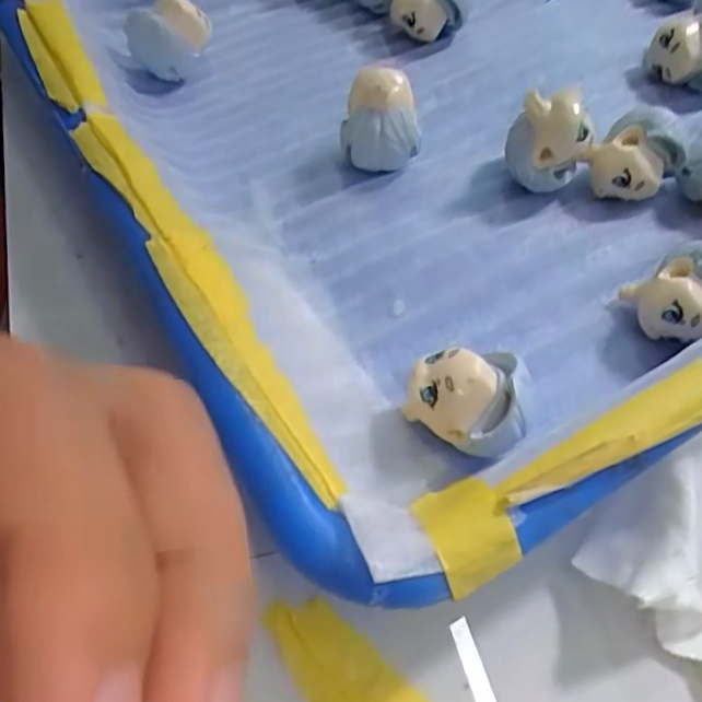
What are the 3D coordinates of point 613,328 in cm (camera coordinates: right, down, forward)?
(7.0, -0.6, 17.6)

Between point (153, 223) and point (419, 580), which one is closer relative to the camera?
point (419, 580)

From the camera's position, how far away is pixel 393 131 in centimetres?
18.7

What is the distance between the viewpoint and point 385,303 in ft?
0.582

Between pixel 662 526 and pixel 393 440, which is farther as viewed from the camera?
pixel 393 440

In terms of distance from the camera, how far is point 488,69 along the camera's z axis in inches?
8.97

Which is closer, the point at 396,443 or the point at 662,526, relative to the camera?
the point at 662,526

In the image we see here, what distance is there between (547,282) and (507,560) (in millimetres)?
86

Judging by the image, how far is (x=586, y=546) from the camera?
0.468 feet

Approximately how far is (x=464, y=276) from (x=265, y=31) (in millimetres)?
125

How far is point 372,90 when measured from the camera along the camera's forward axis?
0.184 metres

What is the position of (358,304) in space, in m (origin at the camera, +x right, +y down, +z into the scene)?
(0.002, -0.013, 0.178)

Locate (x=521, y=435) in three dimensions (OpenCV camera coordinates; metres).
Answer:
(0.037, 0.018, 0.144)

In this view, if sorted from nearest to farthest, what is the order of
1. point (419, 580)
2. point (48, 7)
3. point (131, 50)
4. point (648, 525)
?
point (419, 580), point (648, 525), point (48, 7), point (131, 50)

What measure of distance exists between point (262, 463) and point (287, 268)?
70mm

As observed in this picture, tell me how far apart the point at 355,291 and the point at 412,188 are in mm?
41

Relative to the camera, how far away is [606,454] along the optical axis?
0.413 feet

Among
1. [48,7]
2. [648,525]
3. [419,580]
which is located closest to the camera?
[419,580]

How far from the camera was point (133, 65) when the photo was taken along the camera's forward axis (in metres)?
0.225

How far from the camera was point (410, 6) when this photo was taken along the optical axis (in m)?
0.223

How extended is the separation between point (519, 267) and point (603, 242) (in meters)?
0.027

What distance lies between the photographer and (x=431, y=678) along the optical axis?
0.136 metres
